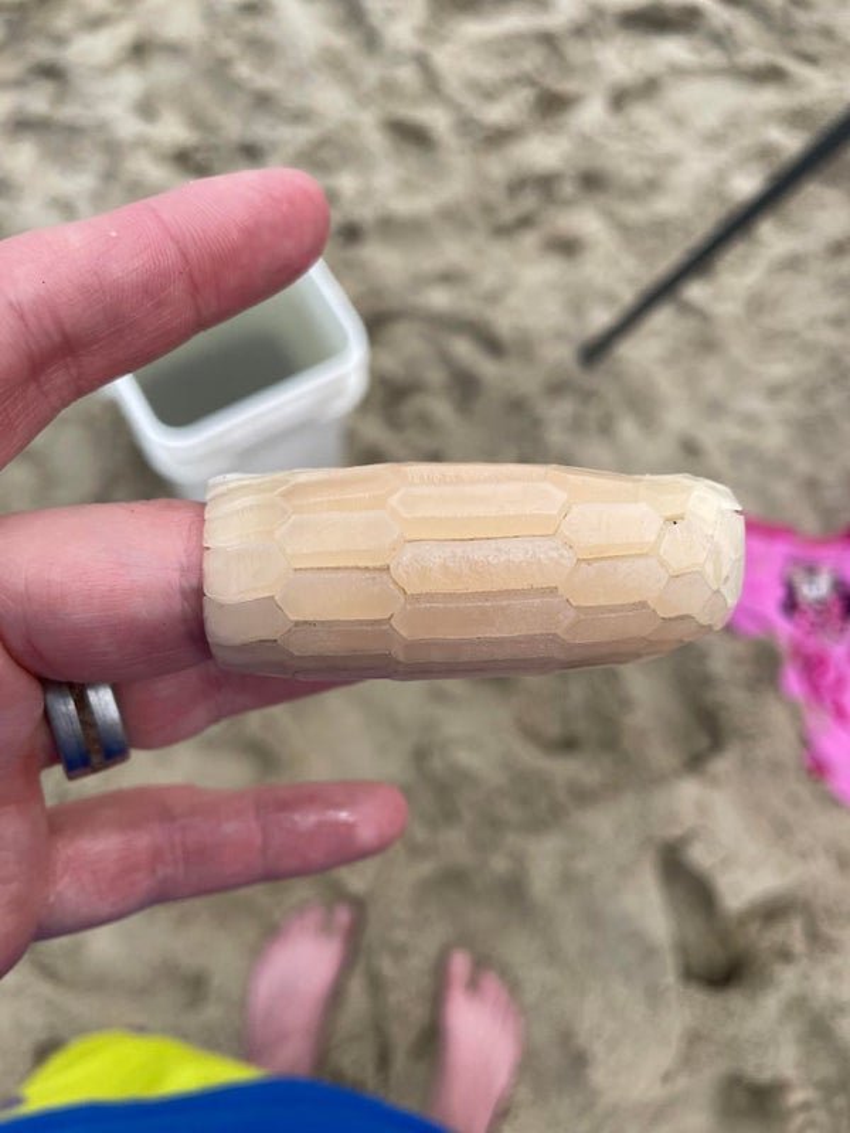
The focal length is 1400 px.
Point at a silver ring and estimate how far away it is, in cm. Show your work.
Pixel: (85, 727)
Edge pixels: (58, 681), (105, 769)
Apparent span = √((105 - 58)² + (769 - 681)²) = 100 px
Real span ≈ 1.2 cm
Depth = focal length × real span / apparent span = 1400 × 1.2 / 100 = 16.8 cm
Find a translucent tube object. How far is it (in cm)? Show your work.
Pixel: (463, 567)
Edge pixels: (204, 575), (740, 558)
Apparent span = √((740 - 204)² + (575 - 558)²) = 536 px
Real span ≈ 5.8 cm
Depth = focal length × real span / apparent span = 1400 × 5.8 / 536 = 15.1 cm
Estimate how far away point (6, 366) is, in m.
0.163
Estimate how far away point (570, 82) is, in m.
0.259
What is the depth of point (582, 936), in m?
0.219
